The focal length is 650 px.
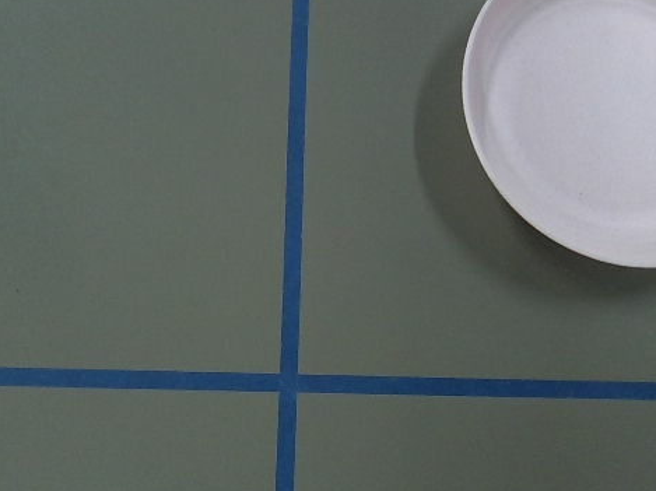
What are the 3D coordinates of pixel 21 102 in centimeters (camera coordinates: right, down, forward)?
(-17.9, -8.3, 38.3)

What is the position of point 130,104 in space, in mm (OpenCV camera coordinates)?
(-116, -83, 386)

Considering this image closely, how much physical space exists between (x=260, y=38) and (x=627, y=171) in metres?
0.234

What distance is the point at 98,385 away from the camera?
352 mm

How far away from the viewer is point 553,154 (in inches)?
15.21

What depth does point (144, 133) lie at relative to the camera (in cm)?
38.3

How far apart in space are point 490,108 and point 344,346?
0.164 meters

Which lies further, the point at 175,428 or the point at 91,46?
the point at 91,46

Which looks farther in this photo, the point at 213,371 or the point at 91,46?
the point at 91,46

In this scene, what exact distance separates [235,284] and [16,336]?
0.401 feet

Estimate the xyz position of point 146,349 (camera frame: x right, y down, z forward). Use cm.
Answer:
(-10.0, 5.7, 35.7)

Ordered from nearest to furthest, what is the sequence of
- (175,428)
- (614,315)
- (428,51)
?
(175,428) < (614,315) < (428,51)

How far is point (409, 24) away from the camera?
40.7 centimetres

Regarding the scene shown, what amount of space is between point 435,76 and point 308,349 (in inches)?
7.21

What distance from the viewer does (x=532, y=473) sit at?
1.162 ft

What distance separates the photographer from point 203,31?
1.308 feet

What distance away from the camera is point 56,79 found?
387 mm

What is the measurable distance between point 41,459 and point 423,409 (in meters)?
0.207

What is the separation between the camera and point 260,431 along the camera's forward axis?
351 millimetres

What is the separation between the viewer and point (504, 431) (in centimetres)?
35.8

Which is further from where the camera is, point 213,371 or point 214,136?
point 214,136

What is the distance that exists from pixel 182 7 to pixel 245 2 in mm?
38

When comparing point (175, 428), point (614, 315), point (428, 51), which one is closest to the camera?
point (175, 428)
